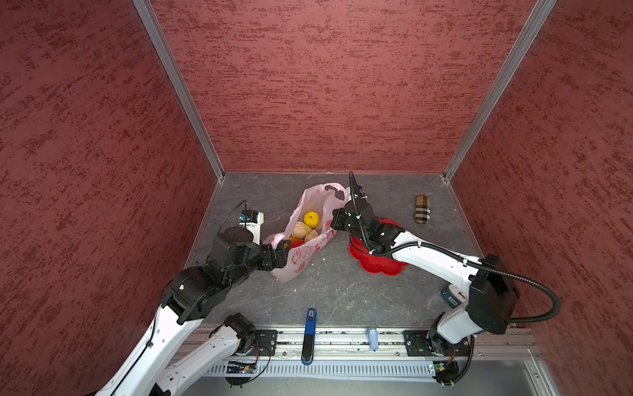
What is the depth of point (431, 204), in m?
1.098
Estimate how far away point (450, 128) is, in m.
1.072
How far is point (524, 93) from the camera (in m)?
0.816
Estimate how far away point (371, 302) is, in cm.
84.1
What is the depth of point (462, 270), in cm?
46.3
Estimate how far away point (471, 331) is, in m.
0.551
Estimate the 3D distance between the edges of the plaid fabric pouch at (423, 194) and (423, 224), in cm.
15.6
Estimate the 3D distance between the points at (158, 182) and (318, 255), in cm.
62.6
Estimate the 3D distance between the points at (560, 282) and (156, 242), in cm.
124.9
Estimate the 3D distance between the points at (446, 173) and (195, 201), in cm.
123.6
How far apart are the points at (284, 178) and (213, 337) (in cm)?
77.1
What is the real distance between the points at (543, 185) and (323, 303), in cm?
80.0
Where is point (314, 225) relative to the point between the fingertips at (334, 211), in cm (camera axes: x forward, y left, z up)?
16.0, 7.7, -7.0
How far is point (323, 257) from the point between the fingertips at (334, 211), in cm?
22.4
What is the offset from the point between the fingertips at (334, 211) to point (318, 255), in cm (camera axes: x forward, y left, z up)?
11.7, 5.5, -18.3
